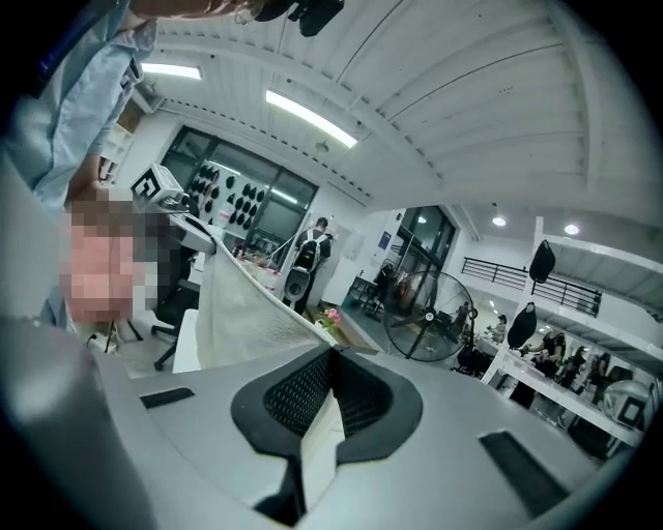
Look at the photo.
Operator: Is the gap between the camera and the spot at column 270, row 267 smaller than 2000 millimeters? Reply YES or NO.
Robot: NO
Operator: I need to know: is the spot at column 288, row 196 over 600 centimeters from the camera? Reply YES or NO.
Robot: NO
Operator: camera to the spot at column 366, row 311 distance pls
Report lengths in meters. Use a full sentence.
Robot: The depth of the spot at column 366, row 311 is 3.890 meters.
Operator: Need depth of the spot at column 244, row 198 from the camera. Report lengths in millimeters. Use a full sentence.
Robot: The distance between the lens and the spot at column 244, row 198 is 2894 millimeters.
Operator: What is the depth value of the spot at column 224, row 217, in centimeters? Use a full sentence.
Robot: The depth of the spot at column 224, row 217 is 237.3 centimeters.
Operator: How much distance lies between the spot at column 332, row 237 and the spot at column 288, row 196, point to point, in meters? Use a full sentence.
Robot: Measured in 3D, the distance from the spot at column 332, row 237 to the spot at column 288, row 196 is 1.765 meters.
